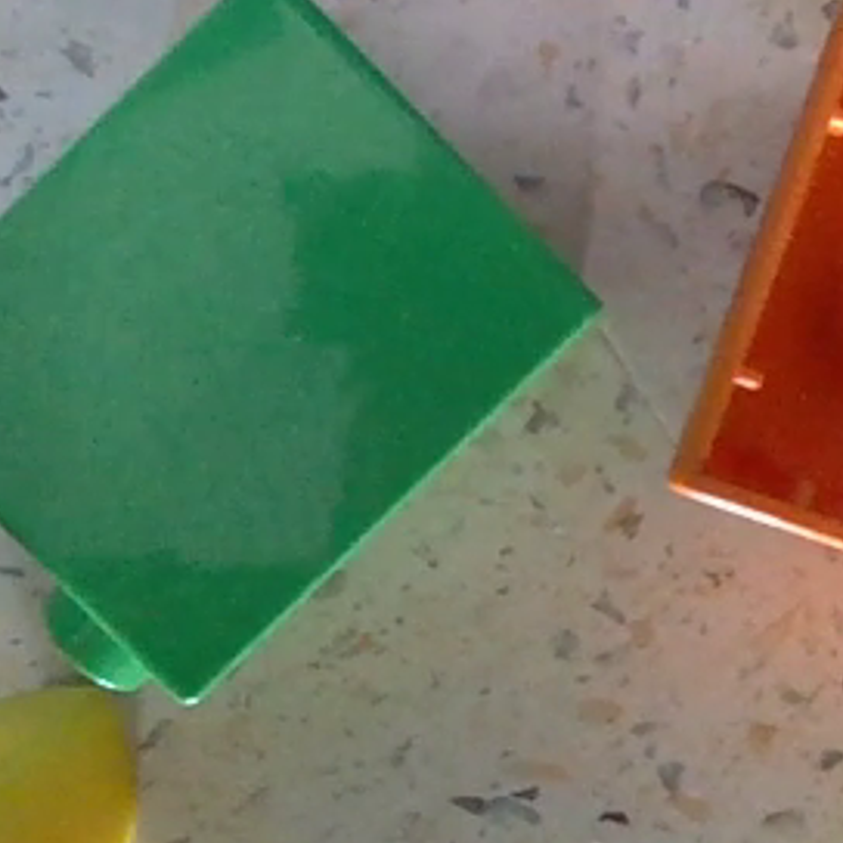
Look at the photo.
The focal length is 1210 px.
- the small green plastic brick at pixel (261, 299) width, estimated: 38 mm
- the small green plastic brick at pixel (261, 299) depth (from camera): 79 mm
